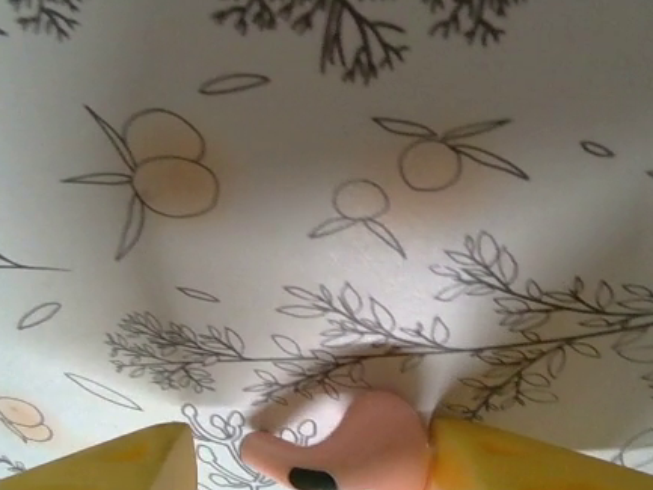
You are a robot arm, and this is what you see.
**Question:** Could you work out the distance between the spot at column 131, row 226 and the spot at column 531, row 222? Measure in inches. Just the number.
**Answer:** 2.0

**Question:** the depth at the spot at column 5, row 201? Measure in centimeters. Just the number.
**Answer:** 7.7

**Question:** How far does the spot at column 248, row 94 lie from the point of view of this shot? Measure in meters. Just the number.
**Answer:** 0.063

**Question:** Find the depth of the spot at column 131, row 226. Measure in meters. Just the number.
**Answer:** 0.076

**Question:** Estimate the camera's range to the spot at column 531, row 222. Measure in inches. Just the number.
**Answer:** 2.7

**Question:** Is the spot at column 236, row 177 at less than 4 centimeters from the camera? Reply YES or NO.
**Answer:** NO

